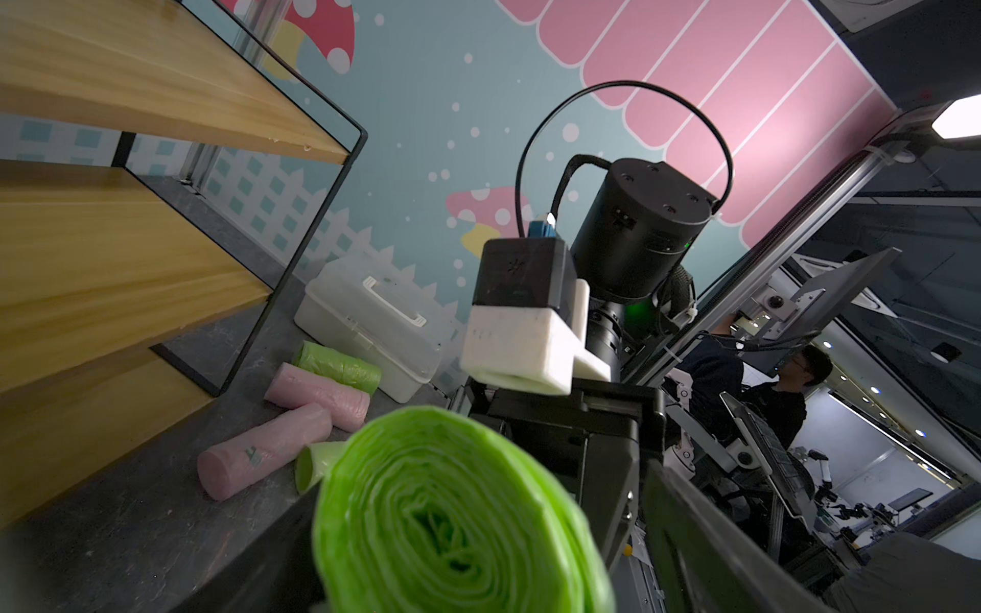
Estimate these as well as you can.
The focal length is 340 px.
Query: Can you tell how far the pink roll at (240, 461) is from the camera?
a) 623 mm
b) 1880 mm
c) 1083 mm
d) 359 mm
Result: d
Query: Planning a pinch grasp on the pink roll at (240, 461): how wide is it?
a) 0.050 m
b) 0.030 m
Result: a
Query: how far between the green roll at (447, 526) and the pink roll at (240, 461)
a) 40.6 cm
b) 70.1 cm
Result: a
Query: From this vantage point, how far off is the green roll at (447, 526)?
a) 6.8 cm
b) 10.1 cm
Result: a
